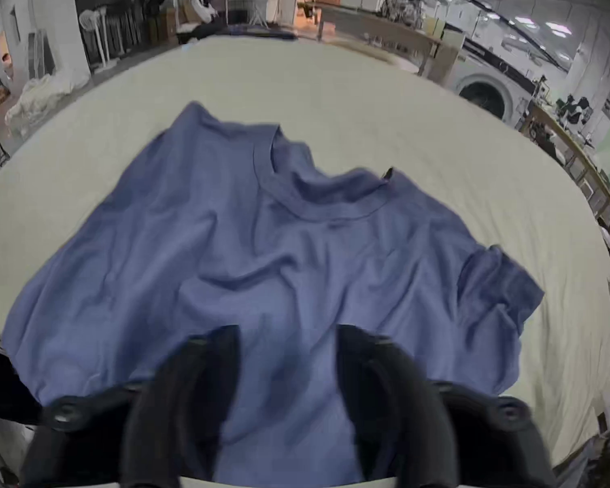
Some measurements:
Does the surface at x=135, y=206 fall at a range of less than 4 inches from the camera? Reply YES or NO.
NO
I want to know how far the surface at x=296, y=126 is from the camera. Round it.
11 inches
What distance is the surface at x=485, y=225 from the camera at? Round it.
10 inches
